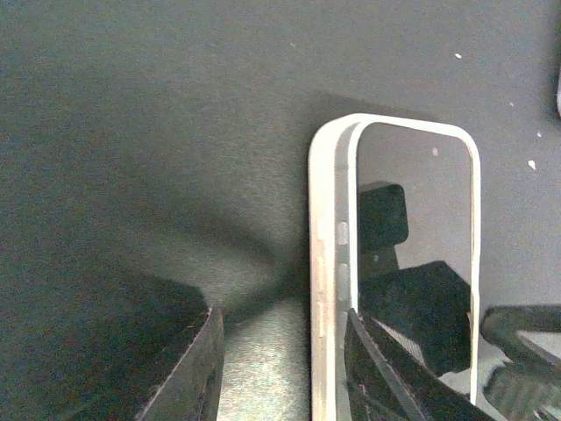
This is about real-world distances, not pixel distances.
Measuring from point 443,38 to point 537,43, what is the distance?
0.08 m

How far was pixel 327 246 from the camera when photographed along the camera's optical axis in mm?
104

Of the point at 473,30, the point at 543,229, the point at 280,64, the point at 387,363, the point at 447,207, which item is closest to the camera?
the point at 387,363

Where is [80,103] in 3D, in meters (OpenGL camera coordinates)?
(-0.047, 0.025, -0.079)

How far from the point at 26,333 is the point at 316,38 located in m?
0.11

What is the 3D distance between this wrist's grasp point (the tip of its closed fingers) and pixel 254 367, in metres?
0.02

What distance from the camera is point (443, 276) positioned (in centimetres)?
12.8

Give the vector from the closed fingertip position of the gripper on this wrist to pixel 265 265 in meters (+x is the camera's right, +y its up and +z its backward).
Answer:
(-0.006, 0.017, -0.009)

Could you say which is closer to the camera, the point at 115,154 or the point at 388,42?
the point at 115,154

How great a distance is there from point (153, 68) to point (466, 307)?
0.465 ft

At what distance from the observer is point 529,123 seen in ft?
0.59

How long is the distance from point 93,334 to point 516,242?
7.61 inches

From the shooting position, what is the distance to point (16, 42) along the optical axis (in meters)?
0.07

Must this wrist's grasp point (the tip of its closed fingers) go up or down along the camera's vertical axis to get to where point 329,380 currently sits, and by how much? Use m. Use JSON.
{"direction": "down", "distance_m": 0.018}

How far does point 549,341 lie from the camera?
0.14 metres

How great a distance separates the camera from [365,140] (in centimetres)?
10.4

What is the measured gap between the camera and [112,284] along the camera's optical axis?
0.08 metres

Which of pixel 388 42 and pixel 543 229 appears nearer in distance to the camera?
pixel 388 42

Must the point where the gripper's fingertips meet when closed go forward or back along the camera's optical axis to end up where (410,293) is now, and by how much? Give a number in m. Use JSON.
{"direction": "forward", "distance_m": 0.028}

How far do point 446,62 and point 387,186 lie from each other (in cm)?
7.4

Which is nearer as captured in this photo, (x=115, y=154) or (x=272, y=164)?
(x=115, y=154)

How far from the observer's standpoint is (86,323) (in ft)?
0.27

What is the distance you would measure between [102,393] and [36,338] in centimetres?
2.1

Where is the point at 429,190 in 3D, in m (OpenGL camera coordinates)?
(0.052, 0.008, -0.121)

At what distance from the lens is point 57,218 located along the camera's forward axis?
7.8cm

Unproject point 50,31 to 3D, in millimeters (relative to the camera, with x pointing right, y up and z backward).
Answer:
(-52, 41, -76)

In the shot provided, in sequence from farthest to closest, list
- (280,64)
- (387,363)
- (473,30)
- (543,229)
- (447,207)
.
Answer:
(543,229)
(473,30)
(447,207)
(280,64)
(387,363)
